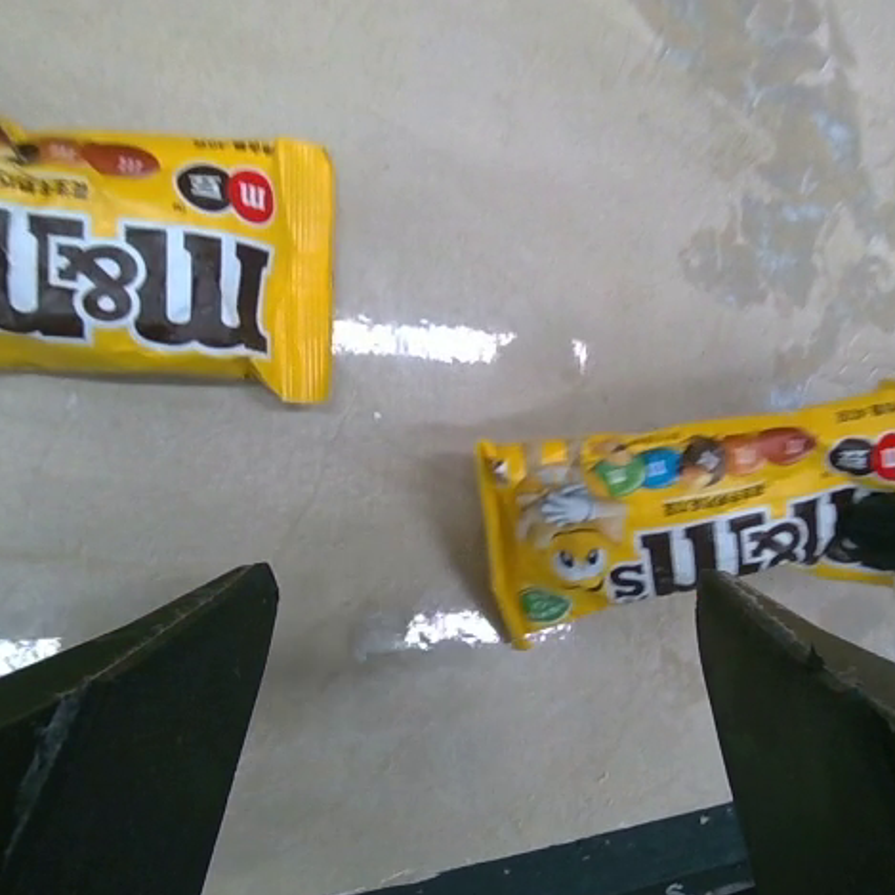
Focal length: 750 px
| side shift to align with the yellow packet @ [63, 249] (inches; count right as positive) | -3.4 |
| tool tip to the yellow packet @ [63, 249] along axis (inches) | 2.1 |
